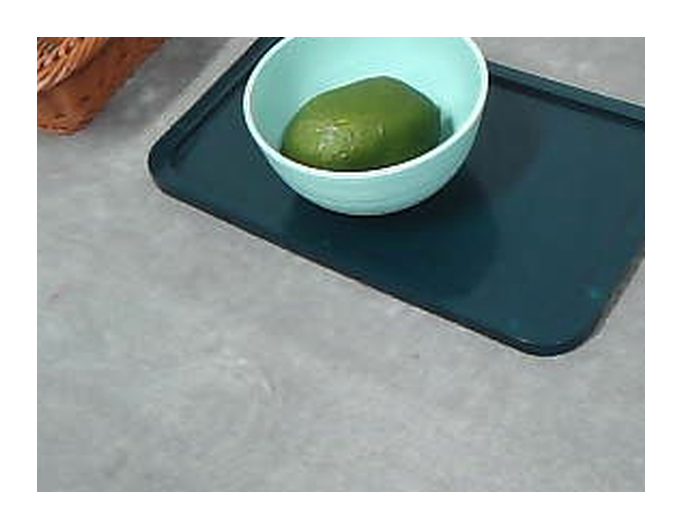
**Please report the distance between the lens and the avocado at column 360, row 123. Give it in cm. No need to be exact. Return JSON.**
{"value_cm": 48}

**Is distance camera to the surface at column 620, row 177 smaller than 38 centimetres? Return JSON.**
{"value": false}

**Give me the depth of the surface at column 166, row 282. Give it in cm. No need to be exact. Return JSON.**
{"value_cm": 50}

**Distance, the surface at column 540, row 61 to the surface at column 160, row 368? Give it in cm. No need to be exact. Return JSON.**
{"value_cm": 28}

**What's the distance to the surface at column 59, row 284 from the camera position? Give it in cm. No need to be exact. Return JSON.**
{"value_cm": 51}

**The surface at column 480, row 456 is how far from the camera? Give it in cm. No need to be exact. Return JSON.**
{"value_cm": 41}

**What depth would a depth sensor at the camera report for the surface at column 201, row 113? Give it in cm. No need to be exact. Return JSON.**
{"value_cm": 57}

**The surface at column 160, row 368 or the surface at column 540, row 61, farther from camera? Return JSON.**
{"value": "surface at column 540, row 61"}

